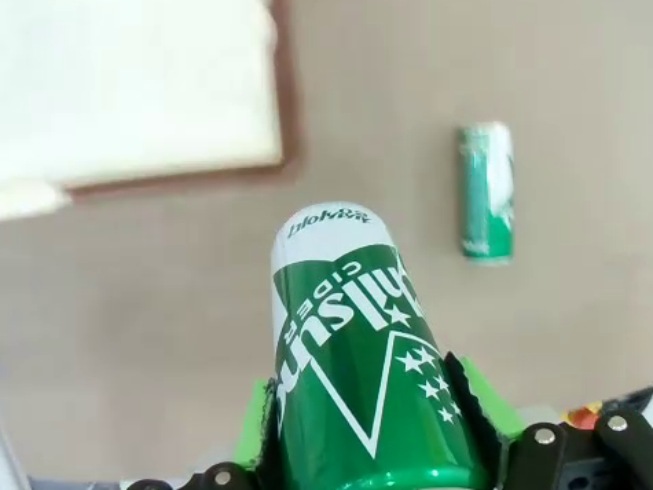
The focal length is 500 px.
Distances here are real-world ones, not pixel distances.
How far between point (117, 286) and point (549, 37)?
531 mm

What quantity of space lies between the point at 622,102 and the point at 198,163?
48.0cm

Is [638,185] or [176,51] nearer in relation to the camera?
[176,51]

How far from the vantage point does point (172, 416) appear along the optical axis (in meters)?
0.51

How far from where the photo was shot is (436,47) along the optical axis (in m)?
0.47

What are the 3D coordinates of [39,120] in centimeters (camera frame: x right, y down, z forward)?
(-29.1, -12.6, 43.6)

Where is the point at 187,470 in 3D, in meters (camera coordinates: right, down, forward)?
(-0.163, 0.260, 0.525)

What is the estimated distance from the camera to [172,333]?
0.50 m

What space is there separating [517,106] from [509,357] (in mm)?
283

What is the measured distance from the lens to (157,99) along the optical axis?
0.45 meters

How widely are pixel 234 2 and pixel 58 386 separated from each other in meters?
0.45

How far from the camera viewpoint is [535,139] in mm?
498

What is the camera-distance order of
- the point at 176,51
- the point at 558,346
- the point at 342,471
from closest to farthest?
the point at 342,471, the point at 176,51, the point at 558,346

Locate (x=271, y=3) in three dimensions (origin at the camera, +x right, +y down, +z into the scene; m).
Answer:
(-0.054, -0.232, 0.440)

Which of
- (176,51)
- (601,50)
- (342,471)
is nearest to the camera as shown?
(342,471)

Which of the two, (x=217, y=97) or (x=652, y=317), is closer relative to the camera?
(x=217, y=97)

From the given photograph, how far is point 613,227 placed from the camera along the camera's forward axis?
0.53 meters

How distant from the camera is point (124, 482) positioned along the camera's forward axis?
52.0 cm

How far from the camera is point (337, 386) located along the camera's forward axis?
0.407 ft

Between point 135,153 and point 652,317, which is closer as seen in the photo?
point 135,153

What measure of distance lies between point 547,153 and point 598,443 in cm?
46.1

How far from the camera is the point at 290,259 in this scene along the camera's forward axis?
18.0cm

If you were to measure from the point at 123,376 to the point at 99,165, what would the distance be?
0.22 meters
